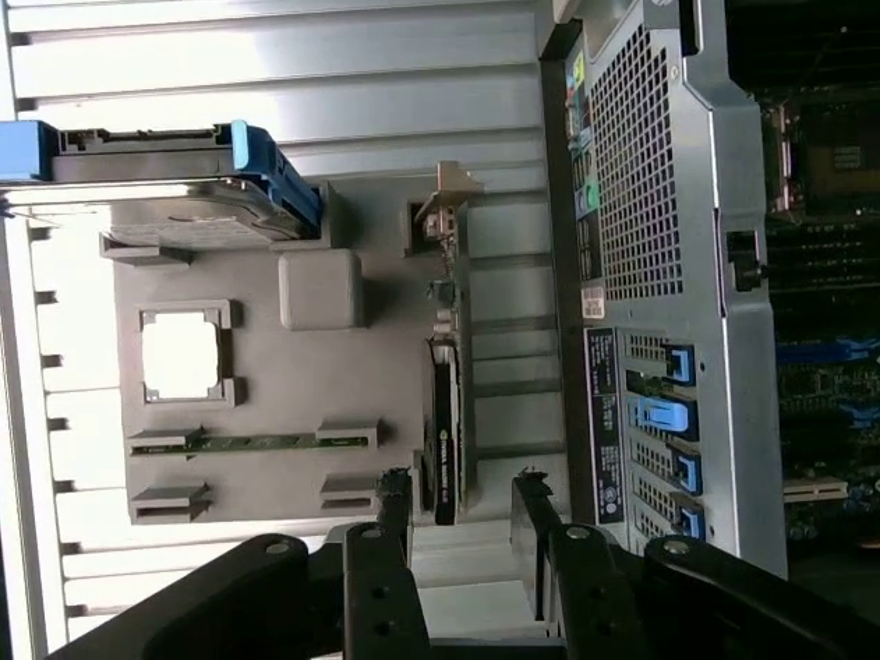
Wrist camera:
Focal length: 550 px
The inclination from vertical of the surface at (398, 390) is 89 degrees.
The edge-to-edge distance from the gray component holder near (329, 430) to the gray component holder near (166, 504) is 3.2 inches.
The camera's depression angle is 88 degrees.
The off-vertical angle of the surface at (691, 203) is 1 degree.
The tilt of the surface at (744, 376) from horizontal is 1 degree.
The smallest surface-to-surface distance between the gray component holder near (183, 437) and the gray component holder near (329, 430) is 2.8 inches.
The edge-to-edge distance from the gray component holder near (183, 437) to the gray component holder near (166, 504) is 0.9 inches.
